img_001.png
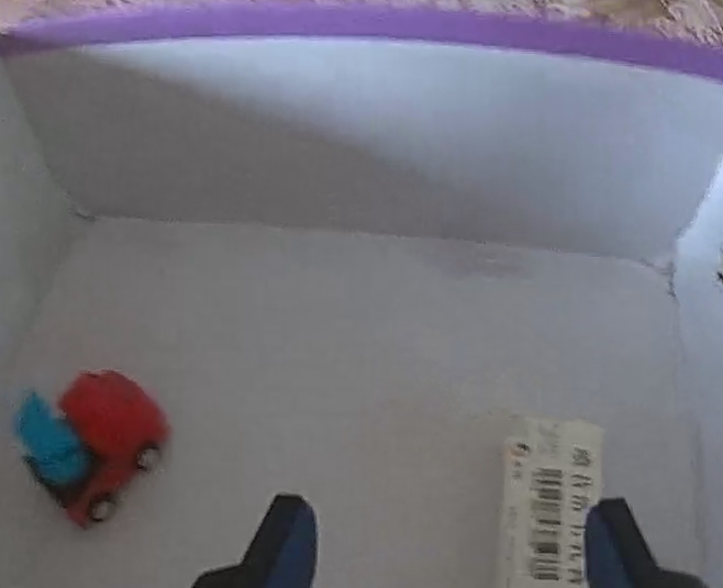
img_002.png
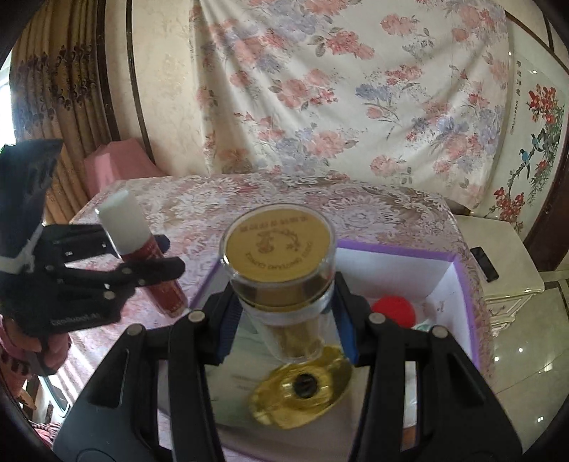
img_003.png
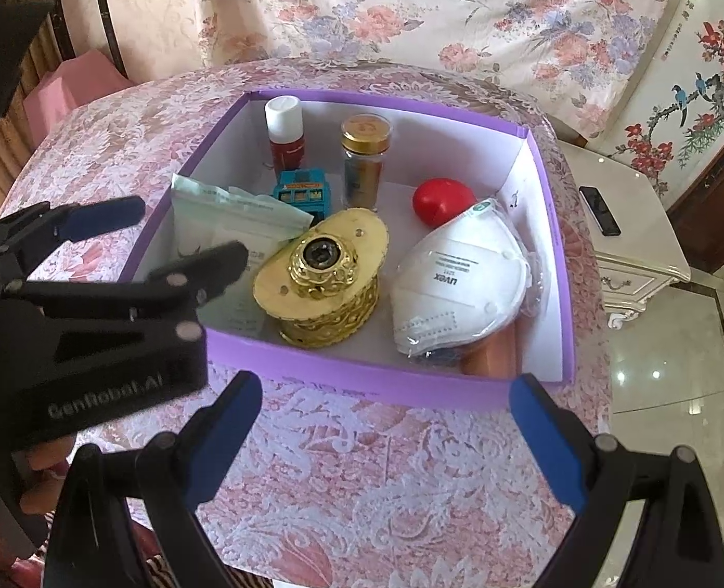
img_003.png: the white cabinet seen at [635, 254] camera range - 0.64m.
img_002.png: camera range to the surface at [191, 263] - 0.39m.
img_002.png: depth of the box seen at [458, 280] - 0.20m.
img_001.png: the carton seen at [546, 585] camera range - 0.19m.
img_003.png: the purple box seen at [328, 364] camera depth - 0.16m.
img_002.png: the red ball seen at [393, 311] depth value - 0.24m.
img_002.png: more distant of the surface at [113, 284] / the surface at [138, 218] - The surface at [138, 218].
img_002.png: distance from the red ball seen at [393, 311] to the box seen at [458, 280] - 0.09m.
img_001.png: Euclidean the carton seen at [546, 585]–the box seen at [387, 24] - 0.19m.
